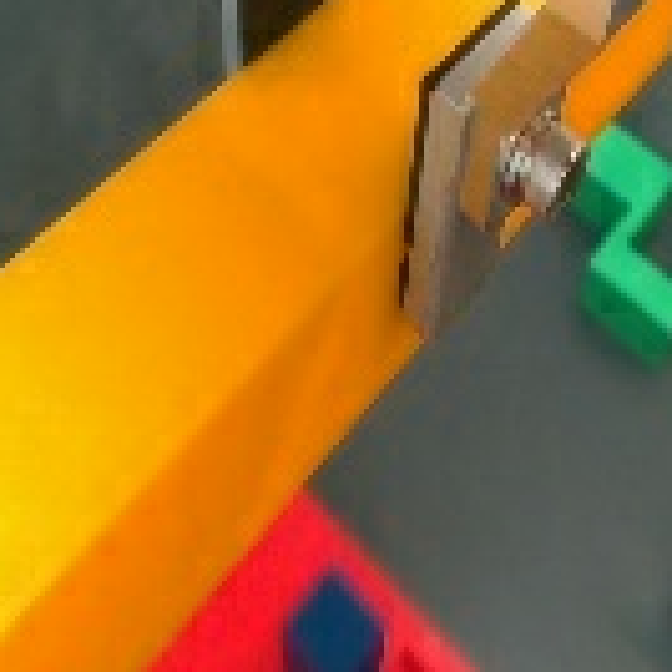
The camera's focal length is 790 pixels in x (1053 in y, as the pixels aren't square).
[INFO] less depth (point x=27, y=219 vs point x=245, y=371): point x=245, y=371
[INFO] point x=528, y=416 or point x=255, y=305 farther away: point x=528, y=416
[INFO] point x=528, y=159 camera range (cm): 12.1
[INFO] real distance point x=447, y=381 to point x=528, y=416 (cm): 5.2
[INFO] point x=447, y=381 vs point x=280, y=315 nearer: point x=280, y=315
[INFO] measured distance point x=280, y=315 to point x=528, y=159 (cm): 4.3
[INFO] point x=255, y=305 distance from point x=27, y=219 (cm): 33.6
